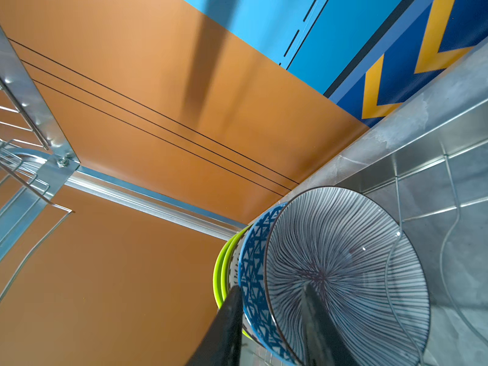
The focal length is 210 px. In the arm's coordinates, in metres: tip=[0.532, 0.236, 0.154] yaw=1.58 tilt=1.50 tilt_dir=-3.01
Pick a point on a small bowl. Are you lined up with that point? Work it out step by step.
Small bowl: at (331, 261)
Spot straight below the gripper: (418, 343)
Gap right in the picture ≈ -0.022 m
Gap up in the picture ≈ 0.054 m
Picture right, in the arm's axes = (cos(yaw), sin(yaw)) = (cos(1.58), sin(1.58)) = (-0.009, 1.000)
Picture up, in the arm's axes = (-sin(yaw), cos(yaw)) = (-1.000, -0.009)
Move = gap right * picture right + gap up * picture up = -0.022 * (-0.009, 1.000) + 0.054 * (-1.000, -0.009) = (-0.054, -0.022) m
Goal = tip + move = (0.532, 0.236) + (-0.054, -0.022) = (0.478, 0.214) m
Length of the move = sqrt((-0.054)^2 + (-0.022)^2) = 0.058 m
Lined up (within 0.02 m)? 0.058 >= 0.02, so no
